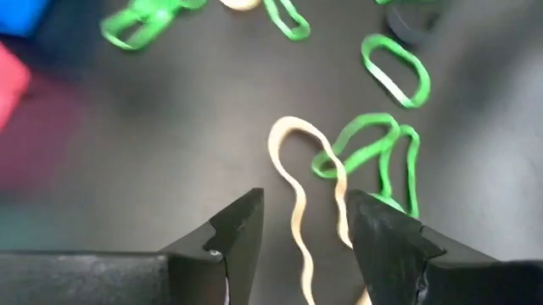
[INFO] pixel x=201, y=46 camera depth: 25 centimeters
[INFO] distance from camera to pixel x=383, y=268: 7 centimeters
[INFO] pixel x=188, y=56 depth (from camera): 25 centimeters
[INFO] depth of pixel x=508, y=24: 27 centimeters
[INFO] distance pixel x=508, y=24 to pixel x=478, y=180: 17 centimeters
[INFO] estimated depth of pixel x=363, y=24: 27 centimeters
